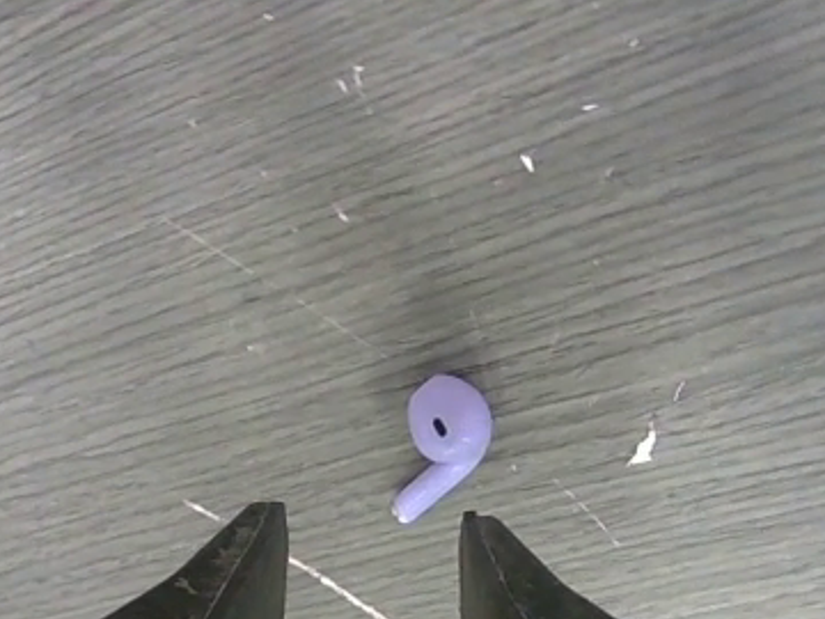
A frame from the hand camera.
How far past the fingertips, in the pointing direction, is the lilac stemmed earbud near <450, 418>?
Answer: 2.3 cm
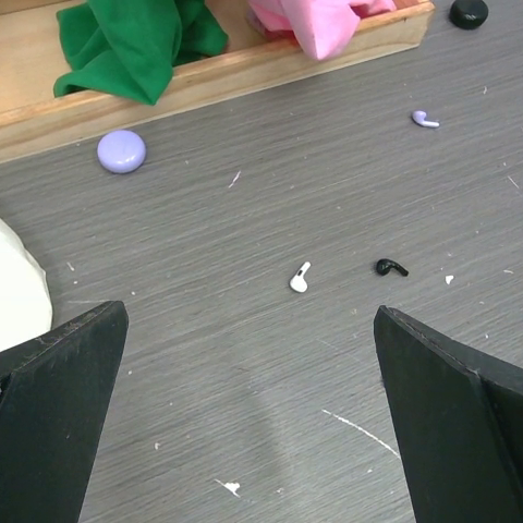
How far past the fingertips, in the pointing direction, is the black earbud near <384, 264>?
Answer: 18.0 cm
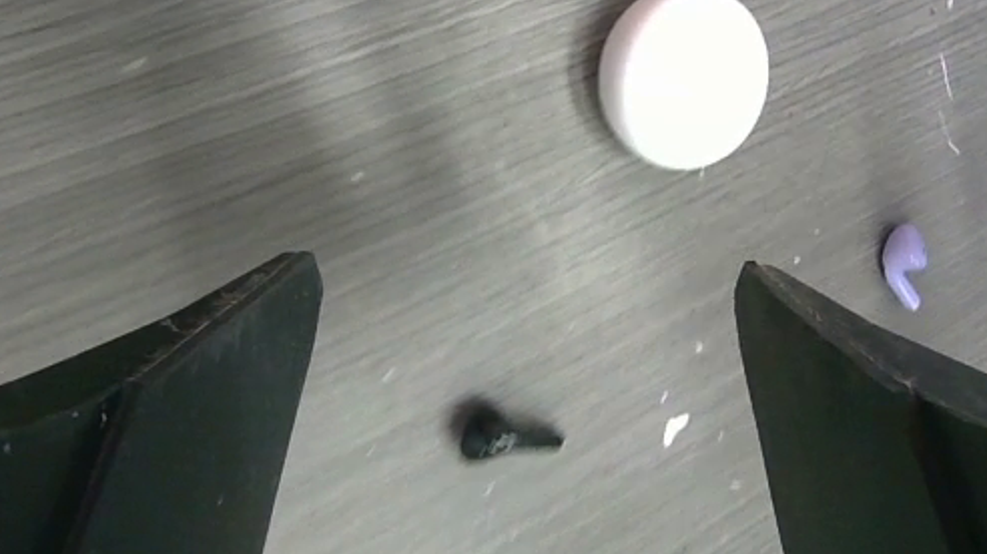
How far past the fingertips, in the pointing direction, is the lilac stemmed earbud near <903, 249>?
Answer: 7.1 cm
